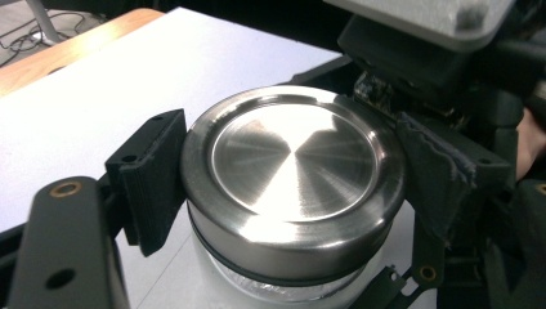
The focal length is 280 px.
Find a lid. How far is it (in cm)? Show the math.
Position in the image: (292, 166)
Edges: (184, 186), (403, 186)
Size in pixels = 403 - 184 = 219 px
Physical size ≈ 6.8 cm
Depth = focal length × physical size / size in pixels = 280 × 6.8 / 219 = 8.7 cm
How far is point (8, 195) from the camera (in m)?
0.25
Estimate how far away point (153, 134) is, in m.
0.09
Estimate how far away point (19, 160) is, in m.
0.27
